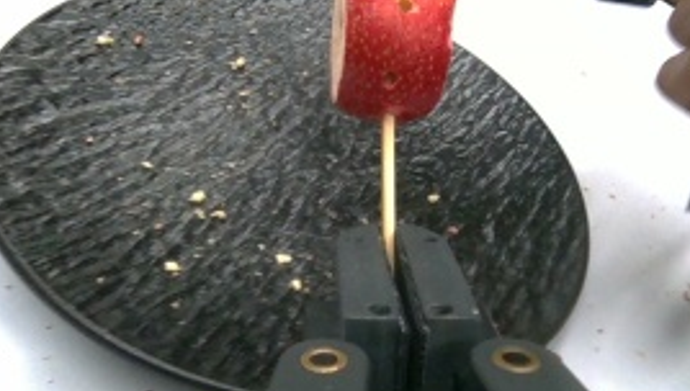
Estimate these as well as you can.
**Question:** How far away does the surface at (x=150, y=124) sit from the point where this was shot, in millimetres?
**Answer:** Along the camera's viewing axis, the surface at (x=150, y=124) is 194 millimetres out.

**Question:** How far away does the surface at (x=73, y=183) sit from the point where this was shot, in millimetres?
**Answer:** Along the camera's viewing axis, the surface at (x=73, y=183) is 161 millimetres out.

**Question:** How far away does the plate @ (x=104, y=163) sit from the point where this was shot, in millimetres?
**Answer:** Along the camera's viewing axis, the plate @ (x=104, y=163) is 174 millimetres out.

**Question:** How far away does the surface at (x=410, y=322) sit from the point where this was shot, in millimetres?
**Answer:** Along the camera's viewing axis, the surface at (x=410, y=322) is 82 millimetres out.

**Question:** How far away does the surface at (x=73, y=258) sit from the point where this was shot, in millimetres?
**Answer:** Along the camera's viewing axis, the surface at (x=73, y=258) is 140 millimetres out.

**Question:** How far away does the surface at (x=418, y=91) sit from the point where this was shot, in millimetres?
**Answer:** Along the camera's viewing axis, the surface at (x=418, y=91) is 100 millimetres out.

